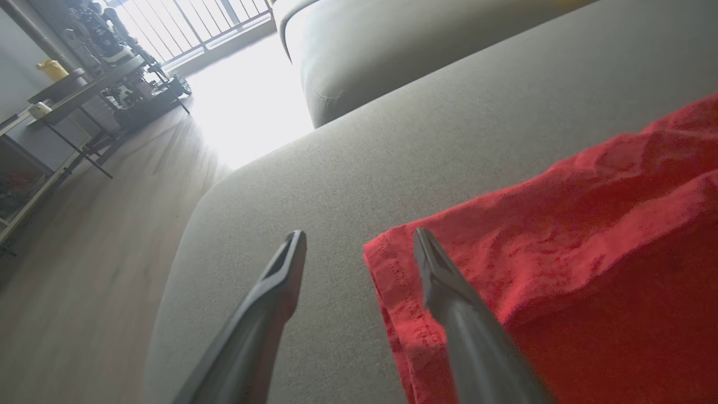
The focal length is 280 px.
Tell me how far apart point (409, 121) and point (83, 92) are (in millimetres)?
2145

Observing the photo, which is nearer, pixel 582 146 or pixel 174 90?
pixel 582 146

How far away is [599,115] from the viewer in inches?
8.70

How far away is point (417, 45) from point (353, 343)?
0.565 metres

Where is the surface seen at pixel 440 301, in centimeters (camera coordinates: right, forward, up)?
(2.4, 7.9, -3.1)

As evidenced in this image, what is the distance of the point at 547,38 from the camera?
333mm

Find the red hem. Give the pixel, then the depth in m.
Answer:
(560, 240), 0.160 m

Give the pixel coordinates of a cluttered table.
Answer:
(84,84)

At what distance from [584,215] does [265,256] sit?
25.0 centimetres

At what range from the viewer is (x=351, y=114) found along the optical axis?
402 mm

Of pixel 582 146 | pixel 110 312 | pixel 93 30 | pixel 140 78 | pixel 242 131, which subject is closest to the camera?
pixel 582 146

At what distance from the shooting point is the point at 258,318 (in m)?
0.067

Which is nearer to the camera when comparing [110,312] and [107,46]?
[110,312]

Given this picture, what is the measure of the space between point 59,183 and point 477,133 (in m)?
2.903

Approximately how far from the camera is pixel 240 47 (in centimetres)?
285.6

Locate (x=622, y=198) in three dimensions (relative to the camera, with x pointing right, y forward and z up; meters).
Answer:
(0.164, 0.163, -0.003)

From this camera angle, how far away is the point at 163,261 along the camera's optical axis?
37.28 inches

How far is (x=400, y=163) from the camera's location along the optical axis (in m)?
0.270

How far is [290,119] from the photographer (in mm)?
1343
